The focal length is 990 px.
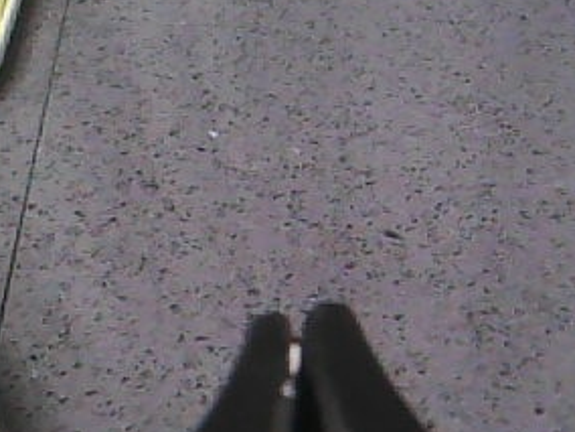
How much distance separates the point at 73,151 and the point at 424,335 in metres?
0.146

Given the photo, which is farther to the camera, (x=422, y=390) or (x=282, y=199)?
(x=282, y=199)

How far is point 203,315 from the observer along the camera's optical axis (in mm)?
312

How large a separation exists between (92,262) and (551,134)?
0.171 m

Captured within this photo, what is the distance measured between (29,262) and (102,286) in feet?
0.090

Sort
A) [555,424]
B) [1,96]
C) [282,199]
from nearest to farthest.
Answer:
[555,424] → [282,199] → [1,96]

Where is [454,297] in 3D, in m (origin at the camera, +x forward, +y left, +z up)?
(0.315, -0.052, -0.025)

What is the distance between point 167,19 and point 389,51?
0.097 metres

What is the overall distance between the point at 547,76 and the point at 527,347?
0.435 ft

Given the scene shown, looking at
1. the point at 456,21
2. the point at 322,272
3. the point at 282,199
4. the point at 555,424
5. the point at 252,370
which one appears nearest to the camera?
the point at 252,370

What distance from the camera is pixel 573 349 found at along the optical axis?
0.985ft

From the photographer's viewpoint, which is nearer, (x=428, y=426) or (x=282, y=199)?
(x=428, y=426)

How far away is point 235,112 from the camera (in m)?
0.377

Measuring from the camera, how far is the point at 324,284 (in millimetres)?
319

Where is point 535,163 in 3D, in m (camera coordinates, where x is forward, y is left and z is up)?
(0.356, -0.089, 0.019)

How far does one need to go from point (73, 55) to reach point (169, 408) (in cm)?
17.4

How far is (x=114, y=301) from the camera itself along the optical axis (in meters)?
0.317

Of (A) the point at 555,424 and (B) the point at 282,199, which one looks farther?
(B) the point at 282,199

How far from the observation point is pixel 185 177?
1.160 feet

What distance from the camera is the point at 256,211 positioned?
0.341m

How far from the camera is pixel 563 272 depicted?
320 millimetres

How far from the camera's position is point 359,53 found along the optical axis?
0.402 meters

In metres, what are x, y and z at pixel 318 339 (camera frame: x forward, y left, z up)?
(0.105, -0.003, -0.013)
